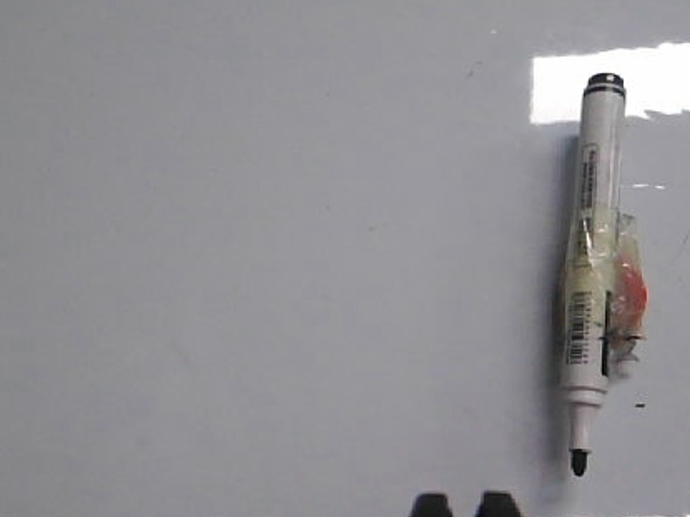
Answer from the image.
**Guess the length of the white marker seen at (592, 286).
A. 5 inches B. 11 inches**
A.

**Measure how far the white marker seen at (592, 286) and the whiteboard seen at (230, 286) are from each other.
A. 2 inches B. 5 inches C. 11 inches D. 1 inch**
B.

**From this vantage point, how far off is the whiteboard seen at (230, 286)?
A. 11 inches B. 87 inches C. 44 inches D. 22 inches**
A.

